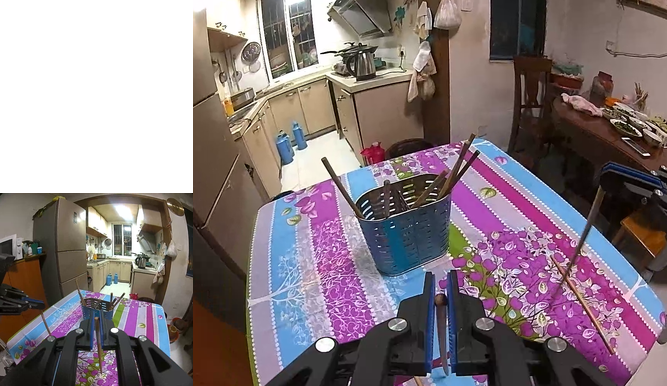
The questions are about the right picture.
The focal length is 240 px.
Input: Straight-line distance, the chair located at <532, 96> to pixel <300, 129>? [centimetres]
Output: approximately 260.4 centimetres
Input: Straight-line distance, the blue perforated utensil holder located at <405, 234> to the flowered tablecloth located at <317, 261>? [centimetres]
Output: approximately 22.2 centimetres
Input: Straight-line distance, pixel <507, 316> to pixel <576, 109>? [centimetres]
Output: approximately 124.9 centimetres
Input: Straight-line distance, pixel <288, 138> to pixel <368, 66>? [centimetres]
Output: approximately 148.9 centimetres
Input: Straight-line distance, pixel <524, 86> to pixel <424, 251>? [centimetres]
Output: approximately 189.2 centimetres
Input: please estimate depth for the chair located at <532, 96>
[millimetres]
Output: approximately 1824 millimetres
